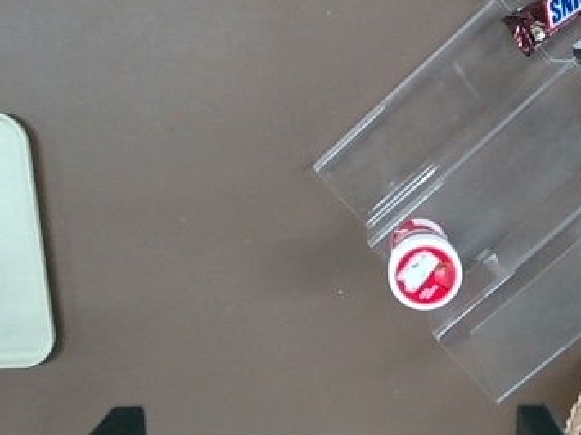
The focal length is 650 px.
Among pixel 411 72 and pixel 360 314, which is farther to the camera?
pixel 360 314

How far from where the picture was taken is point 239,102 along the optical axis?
2.052ft

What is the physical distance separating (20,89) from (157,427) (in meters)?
0.366

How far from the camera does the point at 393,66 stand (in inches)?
23.44

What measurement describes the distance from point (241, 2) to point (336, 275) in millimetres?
276

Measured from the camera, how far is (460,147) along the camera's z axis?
0.601 m

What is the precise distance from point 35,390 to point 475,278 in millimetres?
468

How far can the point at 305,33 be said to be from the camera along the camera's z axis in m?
0.601

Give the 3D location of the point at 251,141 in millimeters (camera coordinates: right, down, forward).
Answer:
(-37, -74, 632)

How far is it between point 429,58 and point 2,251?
1.512ft

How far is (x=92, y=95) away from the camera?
0.647 meters

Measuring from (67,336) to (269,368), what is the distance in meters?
0.207

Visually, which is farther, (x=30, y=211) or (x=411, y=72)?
(x=30, y=211)

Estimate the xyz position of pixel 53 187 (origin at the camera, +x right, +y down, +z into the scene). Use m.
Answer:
(-0.229, -0.031, 0.672)

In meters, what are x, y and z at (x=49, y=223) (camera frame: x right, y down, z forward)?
(-0.235, 0.005, 0.681)

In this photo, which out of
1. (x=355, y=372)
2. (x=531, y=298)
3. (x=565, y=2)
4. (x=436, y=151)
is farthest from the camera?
(x=355, y=372)

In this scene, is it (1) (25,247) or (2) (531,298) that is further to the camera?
(1) (25,247)

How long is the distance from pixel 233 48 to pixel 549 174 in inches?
12.73

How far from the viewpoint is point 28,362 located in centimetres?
71.4

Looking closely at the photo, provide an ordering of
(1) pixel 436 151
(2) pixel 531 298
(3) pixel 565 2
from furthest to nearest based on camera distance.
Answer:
(1) pixel 436 151 > (2) pixel 531 298 > (3) pixel 565 2

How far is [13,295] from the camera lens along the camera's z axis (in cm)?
70.1

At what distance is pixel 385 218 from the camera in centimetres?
61.6

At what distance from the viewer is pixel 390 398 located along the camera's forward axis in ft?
2.175
